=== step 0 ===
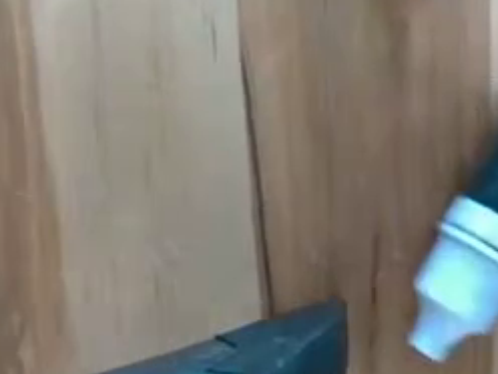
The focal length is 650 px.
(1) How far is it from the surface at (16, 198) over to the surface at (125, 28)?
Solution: 0.027 m.
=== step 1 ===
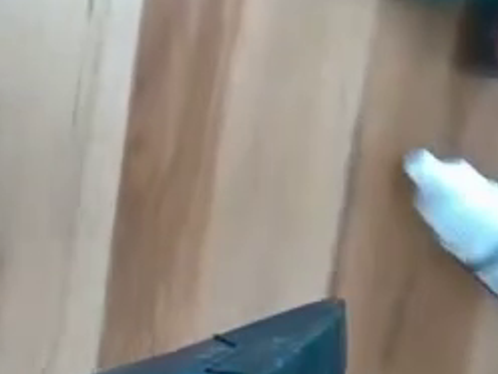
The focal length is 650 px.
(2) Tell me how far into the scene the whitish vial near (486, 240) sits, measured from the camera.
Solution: 0.131 m.
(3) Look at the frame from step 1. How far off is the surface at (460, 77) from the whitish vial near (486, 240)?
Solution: 0.036 m.
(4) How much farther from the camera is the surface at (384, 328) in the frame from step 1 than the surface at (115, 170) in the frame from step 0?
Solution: 0.047 m.
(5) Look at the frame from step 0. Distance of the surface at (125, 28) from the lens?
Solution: 0.093 m.
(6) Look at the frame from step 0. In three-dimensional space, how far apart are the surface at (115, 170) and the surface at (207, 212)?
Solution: 0.014 m.
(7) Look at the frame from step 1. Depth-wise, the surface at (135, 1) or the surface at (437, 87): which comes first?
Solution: The surface at (135, 1).
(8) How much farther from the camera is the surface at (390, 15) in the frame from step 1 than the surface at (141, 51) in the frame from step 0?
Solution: 0.036 m.
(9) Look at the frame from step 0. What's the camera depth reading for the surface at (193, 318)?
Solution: 0.101 m.
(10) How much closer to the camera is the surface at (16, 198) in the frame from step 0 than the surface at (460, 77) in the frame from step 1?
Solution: 0.045 m.
